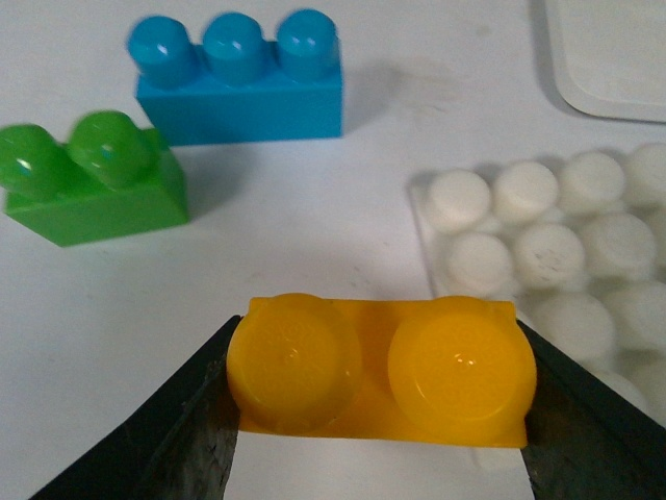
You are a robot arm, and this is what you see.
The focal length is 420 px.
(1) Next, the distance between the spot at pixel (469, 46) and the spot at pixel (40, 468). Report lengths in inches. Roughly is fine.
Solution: 12
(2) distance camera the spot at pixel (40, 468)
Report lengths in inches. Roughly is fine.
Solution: 6
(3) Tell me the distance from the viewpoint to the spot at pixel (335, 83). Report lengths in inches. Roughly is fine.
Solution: 7
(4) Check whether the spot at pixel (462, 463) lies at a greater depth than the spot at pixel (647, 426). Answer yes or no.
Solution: Yes.
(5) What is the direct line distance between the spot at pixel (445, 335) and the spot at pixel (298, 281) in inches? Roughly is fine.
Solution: 5
